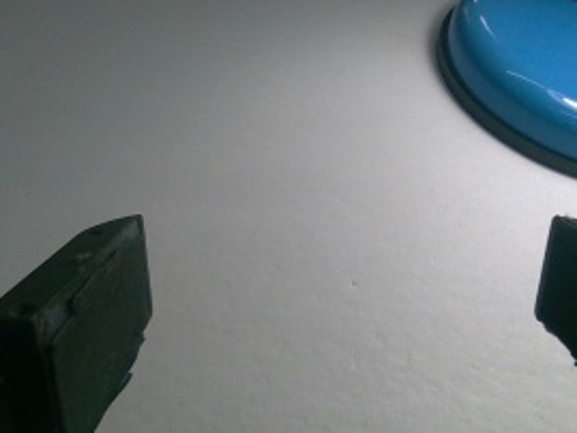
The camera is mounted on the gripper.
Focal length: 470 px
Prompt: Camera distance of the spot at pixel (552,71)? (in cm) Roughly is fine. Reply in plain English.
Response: The camera is separated from the spot at pixel (552,71) by 19cm.

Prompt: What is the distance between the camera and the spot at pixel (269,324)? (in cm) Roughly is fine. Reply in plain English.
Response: The camera sees the spot at pixel (269,324) at a depth of 14cm.

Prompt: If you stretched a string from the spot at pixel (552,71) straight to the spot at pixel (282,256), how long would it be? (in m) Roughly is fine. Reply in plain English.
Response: The vector from the spot at pixel (552,71) to the spot at pixel (282,256) has a length of 0.14m.

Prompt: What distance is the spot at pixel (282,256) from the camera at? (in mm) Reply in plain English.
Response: The spot at pixel (282,256) has a depth from the camera of 156mm.

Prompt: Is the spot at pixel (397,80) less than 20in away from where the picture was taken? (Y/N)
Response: Y

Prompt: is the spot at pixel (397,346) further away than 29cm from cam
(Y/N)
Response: N

